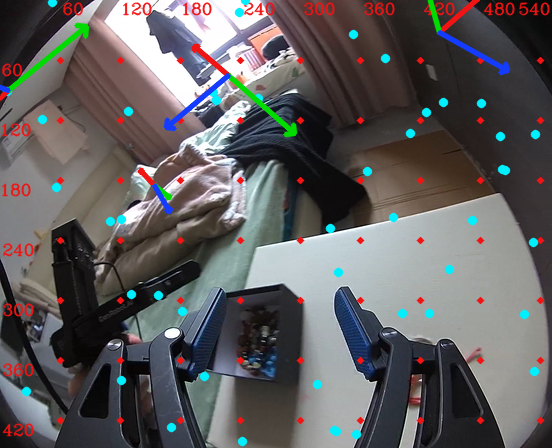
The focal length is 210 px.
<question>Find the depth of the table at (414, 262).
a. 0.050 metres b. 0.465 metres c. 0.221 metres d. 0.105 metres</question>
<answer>c.</answer>
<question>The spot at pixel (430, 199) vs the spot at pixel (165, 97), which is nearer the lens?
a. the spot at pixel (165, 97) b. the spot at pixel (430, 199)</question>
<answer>b.</answer>
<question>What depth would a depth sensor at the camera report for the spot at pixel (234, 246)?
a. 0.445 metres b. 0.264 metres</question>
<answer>a.</answer>
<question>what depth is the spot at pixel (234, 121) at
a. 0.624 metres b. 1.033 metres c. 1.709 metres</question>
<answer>b.</answer>
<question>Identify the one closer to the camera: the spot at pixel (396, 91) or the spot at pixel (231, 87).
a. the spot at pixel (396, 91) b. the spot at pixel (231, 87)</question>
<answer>a.</answer>
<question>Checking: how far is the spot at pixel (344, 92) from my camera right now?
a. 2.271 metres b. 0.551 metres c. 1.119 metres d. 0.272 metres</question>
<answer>c.</answer>
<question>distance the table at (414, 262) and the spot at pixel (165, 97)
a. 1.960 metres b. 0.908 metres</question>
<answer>a.</answer>
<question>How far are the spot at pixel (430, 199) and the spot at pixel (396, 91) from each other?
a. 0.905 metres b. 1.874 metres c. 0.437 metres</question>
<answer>a.</answer>
